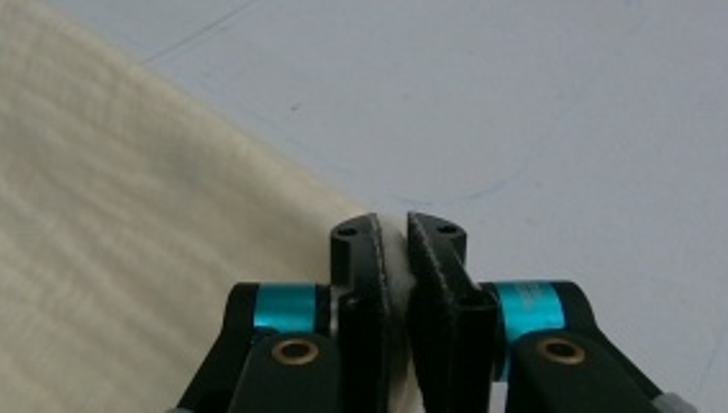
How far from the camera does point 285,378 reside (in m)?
0.064

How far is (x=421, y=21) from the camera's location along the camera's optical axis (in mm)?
235

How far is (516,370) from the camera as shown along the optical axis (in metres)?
0.070

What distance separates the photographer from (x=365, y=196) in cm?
17.3

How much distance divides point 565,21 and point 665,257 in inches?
4.63

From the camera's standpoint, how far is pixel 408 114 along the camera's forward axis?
0.198 meters

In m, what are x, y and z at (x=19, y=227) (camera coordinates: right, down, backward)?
(-0.100, 0.006, -0.155)

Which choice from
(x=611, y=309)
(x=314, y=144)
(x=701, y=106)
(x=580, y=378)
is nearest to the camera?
(x=580, y=378)

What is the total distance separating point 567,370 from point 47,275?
0.131 meters

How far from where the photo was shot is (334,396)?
61mm

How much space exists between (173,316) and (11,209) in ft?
0.241

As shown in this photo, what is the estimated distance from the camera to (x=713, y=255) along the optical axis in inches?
6.55

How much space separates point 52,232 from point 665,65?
22.4 centimetres

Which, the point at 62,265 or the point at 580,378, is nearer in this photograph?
the point at 580,378

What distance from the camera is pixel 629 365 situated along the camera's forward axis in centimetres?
7.2

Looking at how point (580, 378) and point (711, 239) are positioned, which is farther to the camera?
point (711, 239)

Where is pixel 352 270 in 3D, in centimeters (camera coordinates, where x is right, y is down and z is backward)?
(-0.2, 1.0, -8.6)

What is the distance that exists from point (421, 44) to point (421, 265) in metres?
0.151

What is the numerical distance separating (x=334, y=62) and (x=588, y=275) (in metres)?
0.119

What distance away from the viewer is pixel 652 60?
0.741ft

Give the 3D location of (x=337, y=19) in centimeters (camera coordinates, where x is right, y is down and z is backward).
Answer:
(-1.1, -7.6, -23.3)

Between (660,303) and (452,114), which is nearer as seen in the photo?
(660,303)

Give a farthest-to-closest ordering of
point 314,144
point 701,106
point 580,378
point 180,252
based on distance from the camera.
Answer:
1. point 701,106
2. point 314,144
3. point 180,252
4. point 580,378
